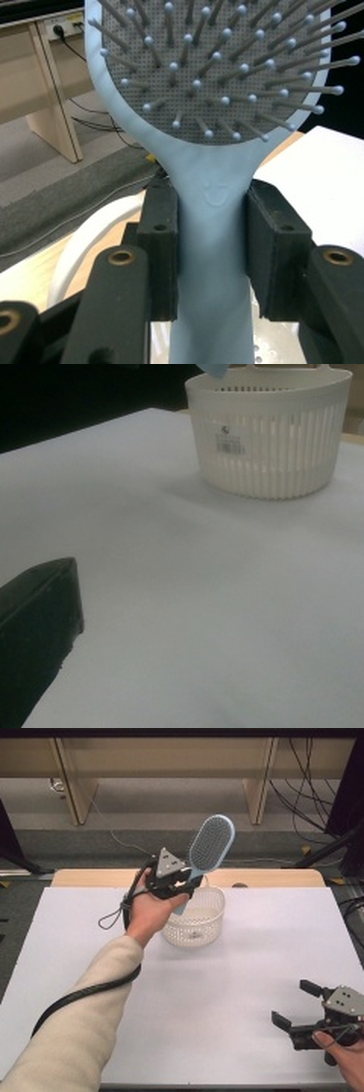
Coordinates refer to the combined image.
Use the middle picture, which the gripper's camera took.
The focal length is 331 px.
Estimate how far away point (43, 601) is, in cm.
6.8
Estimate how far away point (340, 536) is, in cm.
27.1
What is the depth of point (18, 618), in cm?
6.1
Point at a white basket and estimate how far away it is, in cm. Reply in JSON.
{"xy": [269, 433], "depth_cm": 29.4}
